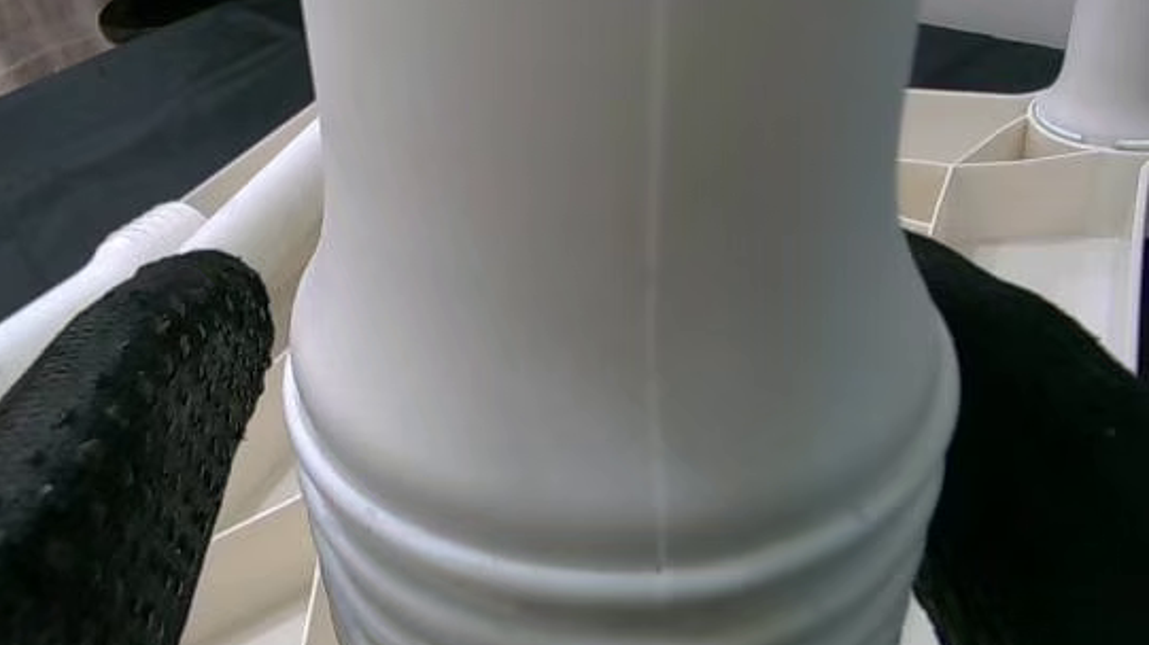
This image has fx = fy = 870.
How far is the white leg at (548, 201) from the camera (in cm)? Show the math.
Physical size ~ 3.9 cm
Endpoints: (326, 201), (893, 201)
Apparent size = 893 - 326 = 567 px
Depth = focal length * physical size / apparent size = 870 * 3.9 / 567 = 6.0 cm
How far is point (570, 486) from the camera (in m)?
0.06
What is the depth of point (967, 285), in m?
0.08
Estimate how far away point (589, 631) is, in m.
0.06
